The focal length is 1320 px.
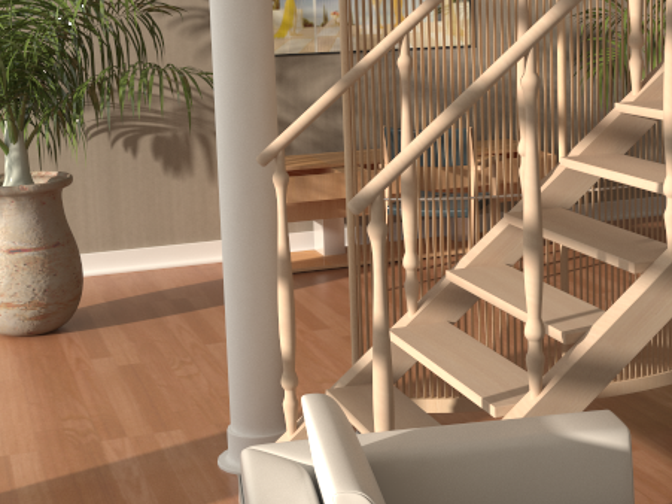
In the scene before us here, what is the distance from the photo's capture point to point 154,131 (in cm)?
758

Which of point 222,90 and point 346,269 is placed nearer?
point 222,90

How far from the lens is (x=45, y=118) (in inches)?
247

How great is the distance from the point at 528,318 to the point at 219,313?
3.37 m

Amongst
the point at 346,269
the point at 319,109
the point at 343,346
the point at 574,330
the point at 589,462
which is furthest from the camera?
the point at 346,269

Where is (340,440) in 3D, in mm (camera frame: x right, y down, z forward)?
(11, 366, 2623)

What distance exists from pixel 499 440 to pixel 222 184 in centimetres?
167

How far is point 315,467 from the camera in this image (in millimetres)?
2888

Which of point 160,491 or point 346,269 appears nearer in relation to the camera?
point 160,491

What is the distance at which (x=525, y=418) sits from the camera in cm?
316

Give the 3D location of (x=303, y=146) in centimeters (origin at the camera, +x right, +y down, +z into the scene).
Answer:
(-19, -62, 786)

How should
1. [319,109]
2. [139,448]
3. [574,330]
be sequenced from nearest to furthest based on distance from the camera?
1. [574,330]
2. [319,109]
3. [139,448]

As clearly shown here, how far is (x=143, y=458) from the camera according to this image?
15.5ft

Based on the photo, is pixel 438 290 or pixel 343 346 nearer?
pixel 438 290

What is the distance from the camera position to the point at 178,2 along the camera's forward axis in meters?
7.48

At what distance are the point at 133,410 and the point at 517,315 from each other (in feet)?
6.48

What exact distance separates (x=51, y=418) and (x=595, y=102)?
4.48m

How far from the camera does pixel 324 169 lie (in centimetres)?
747

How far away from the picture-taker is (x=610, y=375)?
3484mm

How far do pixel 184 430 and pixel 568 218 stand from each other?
169 centimetres

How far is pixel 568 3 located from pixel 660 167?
0.96 m

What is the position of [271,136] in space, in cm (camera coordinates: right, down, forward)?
(-21, -38, 435)

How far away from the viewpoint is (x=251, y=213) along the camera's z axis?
14.3 feet
